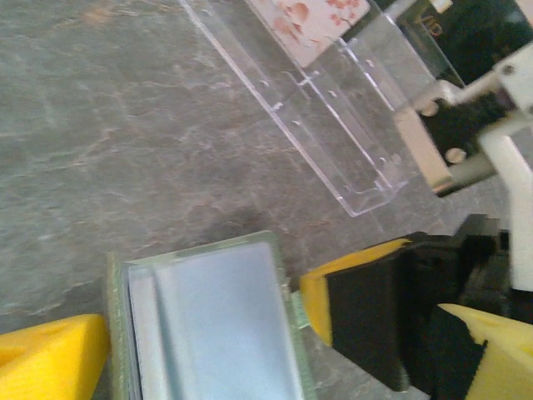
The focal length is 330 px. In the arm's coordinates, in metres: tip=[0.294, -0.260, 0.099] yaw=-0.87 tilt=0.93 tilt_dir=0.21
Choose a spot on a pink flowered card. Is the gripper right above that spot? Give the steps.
Pink flowered card: at (308, 21)
Spot straight below the gripper: (182, 319)
Error right in the image ≈ 0.060 m
Error up in the image ≈ 0.185 m
Image right, in the arm's axes = (cos(yaw), sin(yaw)) = (cos(-0.87), sin(-0.87)) = (0.645, -0.764)
Image up, in the arm's axes = (-sin(yaw), cos(yaw)) = (0.764, 0.645)
Move = error right × image right + error up × image up = 0.060 × (0.645, -0.764) + 0.185 × (0.764, 0.645) = (0.180, 0.073) m
Goal = tip + move = (0.294, -0.260) + (0.180, 0.073) = (0.474, -0.187) m
Length of the move = √(0.180² + 0.073²) = 0.194 m
Lined up (within 0.02 m)? 0.194 ≥ 0.02, so no
